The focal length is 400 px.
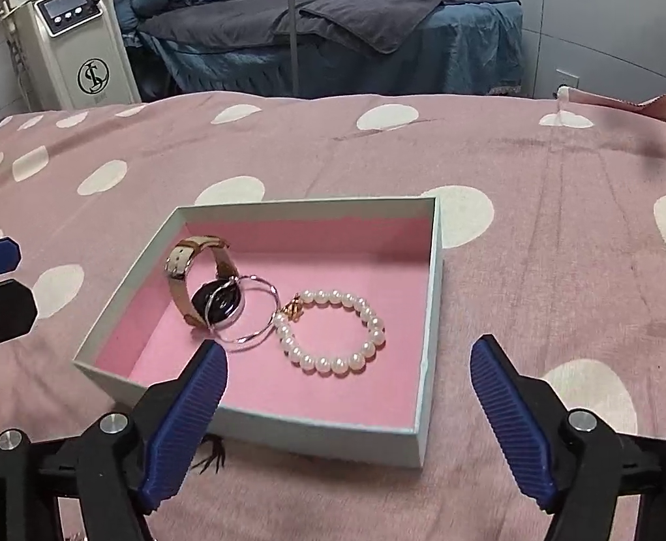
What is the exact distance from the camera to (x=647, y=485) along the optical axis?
56 millimetres

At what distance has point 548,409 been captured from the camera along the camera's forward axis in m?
0.08

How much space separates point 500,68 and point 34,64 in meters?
1.56

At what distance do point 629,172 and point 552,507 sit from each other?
323 millimetres

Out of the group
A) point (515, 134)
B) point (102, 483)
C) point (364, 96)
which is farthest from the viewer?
point (364, 96)

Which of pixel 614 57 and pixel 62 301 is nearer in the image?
pixel 62 301

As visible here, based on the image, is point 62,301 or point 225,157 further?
point 225,157

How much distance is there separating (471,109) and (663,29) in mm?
974

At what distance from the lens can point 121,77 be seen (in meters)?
1.26

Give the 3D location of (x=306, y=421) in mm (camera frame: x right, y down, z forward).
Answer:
(-11, 59, 150)

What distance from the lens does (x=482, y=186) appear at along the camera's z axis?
30.3 centimetres

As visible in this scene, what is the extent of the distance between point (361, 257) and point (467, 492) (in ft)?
0.56

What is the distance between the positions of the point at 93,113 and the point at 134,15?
1393 millimetres

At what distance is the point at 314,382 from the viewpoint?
219mm

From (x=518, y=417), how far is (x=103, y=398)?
252 millimetres

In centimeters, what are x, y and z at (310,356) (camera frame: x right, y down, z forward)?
(-1.3, 4.9, 22.4)

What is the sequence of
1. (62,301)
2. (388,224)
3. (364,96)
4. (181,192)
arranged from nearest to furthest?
(388,224) → (62,301) → (181,192) → (364,96)

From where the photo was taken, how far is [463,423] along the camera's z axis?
17.9cm

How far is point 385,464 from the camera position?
0.17 metres

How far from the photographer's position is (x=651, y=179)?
10.01 inches

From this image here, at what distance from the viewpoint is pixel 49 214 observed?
38.9 cm

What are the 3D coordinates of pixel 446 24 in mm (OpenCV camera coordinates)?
(240, -521, 712)

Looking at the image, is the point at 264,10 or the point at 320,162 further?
the point at 264,10
